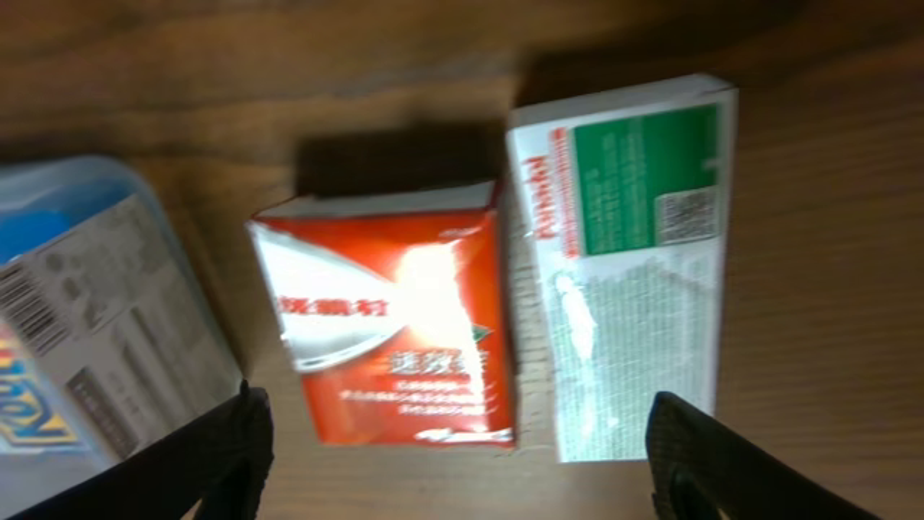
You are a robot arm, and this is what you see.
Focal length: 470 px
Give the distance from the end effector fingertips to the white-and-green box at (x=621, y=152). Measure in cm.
7.4 centimeters.
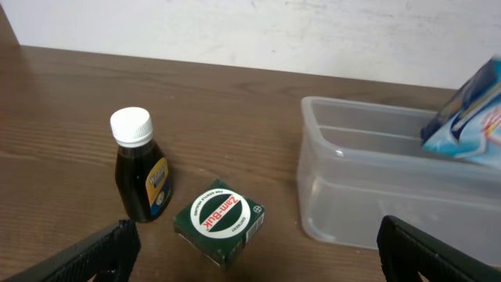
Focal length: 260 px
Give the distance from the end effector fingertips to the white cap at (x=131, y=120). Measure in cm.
15.2 centimeters.
